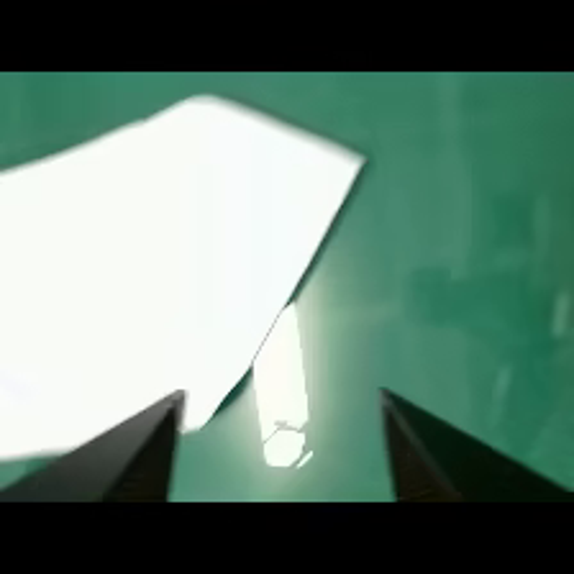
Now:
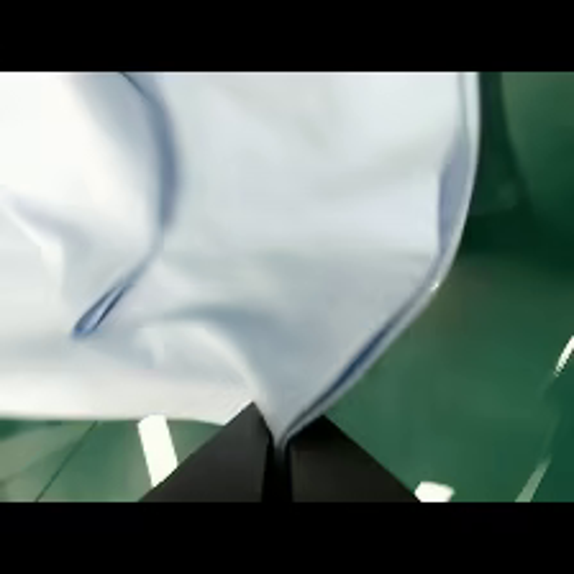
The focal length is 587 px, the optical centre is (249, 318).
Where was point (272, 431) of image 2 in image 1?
on the gripper
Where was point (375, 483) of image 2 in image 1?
on the gripper
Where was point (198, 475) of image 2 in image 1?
on the gripper
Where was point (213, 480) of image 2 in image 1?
on the gripper
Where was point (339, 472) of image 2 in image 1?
on the gripper
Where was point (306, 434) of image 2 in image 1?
on the gripper
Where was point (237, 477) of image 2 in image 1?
on the gripper
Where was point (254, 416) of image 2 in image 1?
on the gripper
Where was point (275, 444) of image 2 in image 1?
on the gripper
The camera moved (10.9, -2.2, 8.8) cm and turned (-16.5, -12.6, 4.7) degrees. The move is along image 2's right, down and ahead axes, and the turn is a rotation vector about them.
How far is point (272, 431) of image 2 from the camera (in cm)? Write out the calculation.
In image 1: it moves with the camera, so can't triangulate
Estimated depth: about 13.6 cm
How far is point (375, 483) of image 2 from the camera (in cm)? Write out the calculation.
In image 1: it moves with the camera, so can't triangulate
Estimated depth: about 11.2 cm
